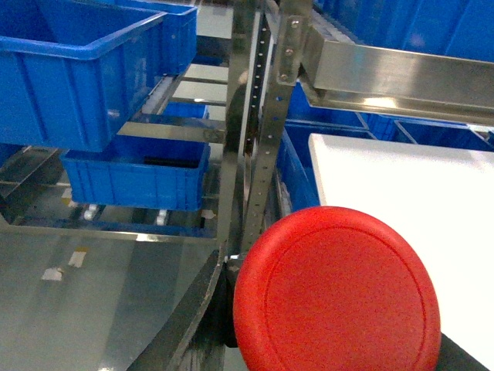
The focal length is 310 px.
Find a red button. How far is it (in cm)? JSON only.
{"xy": [335, 294], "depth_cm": 6.5}
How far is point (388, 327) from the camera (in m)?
0.06
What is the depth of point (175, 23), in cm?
85.2
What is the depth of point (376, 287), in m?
0.07
